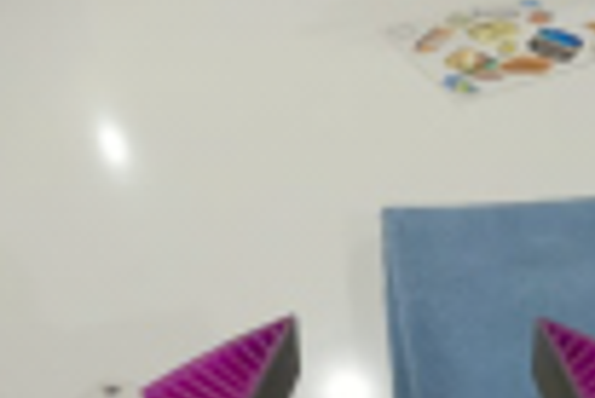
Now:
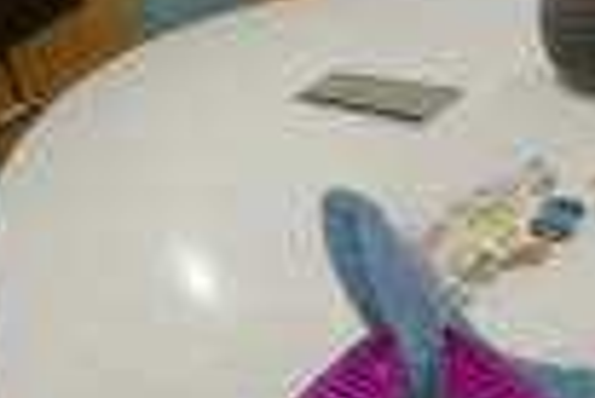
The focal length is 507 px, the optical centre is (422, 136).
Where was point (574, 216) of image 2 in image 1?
[571, 45]
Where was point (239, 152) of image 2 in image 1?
out of view
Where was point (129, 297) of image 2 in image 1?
[88, 72]
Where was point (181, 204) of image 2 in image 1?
out of view
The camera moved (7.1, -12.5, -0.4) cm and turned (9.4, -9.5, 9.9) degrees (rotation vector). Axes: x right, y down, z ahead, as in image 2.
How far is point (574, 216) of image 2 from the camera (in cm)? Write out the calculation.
Same point in image 1: (571, 45)
Lens distortion: too large to triangulate
Depth by eye ~ 48.8 cm
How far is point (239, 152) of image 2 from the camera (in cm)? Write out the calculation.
Same point in image 1: out of view, so can't triangulate
Depth by eye ~ 75.8 cm
